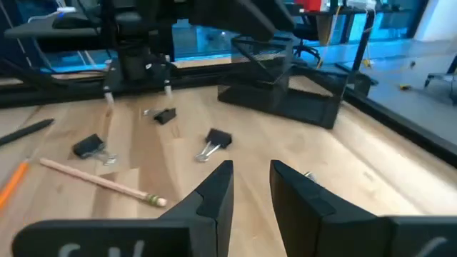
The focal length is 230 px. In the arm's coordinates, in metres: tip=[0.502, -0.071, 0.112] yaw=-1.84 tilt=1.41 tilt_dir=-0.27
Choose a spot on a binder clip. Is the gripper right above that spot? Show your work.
Binder clip: pixel (89, 148)
Where the gripper would land: below the image
Offset right in the image: about -0.195 m
Offset up in the image: about 0.155 m
Image right, in the arm's axes = (cos(yaw), sin(yaw)) = (cos(-1.84), sin(-1.84)) = (-0.266, -0.964)
Image up, in the arm's axes = (-sin(yaw), cos(yaw)) = (0.964, -0.266)
Move = offset right * image right + offset up * image up = -0.195 * (-0.266, -0.964) + 0.155 * (0.964, -0.266) = (0.201, 0.147) m
Goal = tip + move = (0.502, -0.071) + (0.201, 0.147) = (0.703, 0.076) m
Length of the move = sqrt(0.201^2 + 0.147^2) = 0.249 m
Lined up (within 0.02 m)? 0.249 >= 0.02, so no
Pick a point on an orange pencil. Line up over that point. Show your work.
Orange pencil: pixel (16, 177)
Where the gripper would land: below the image
Offset right in the image: about -0.253 m
Offset up in the image: about 0.108 m
Image right, in the arm's axes = (cos(yaw), sin(yaw)) = (cos(-1.84), sin(-1.84)) = (-0.266, -0.964)
Image up, in the arm's axes = (-sin(yaw), cos(yaw)) = (0.964, -0.266)
Move = offset right * image right + offset up * image up = -0.253 * (-0.266, -0.964) + 0.108 * (0.964, -0.266) = (0.171, 0.215) m
Goal = tip + move = (0.502, -0.071) + (0.171, 0.215) = (0.673, 0.144) m
Length of the move = sqrt(0.171^2 + 0.215^2) = 0.275 m
Already lined up (within 0.02 m)? 0.275 >= 0.02, so no
